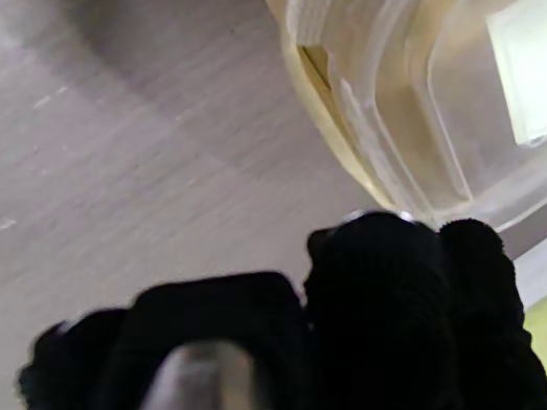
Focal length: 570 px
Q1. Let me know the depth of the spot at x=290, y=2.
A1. Estimated at 0.103 meters.

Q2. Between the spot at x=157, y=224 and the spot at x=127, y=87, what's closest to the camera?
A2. The nearer one is the spot at x=127, y=87.

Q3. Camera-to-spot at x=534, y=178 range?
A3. Maybe 0.170 meters.

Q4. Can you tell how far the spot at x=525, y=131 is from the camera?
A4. Approximately 0.153 meters.

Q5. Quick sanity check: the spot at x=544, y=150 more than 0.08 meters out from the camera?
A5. Yep.

